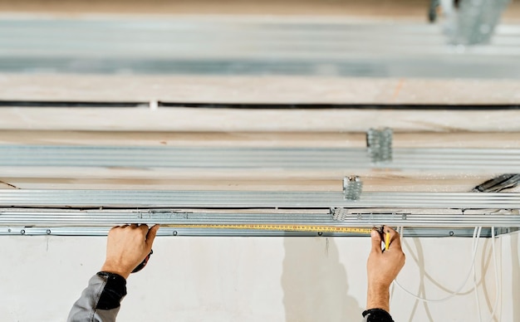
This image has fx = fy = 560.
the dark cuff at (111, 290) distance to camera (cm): 107
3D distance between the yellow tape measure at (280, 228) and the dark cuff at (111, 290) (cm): 49
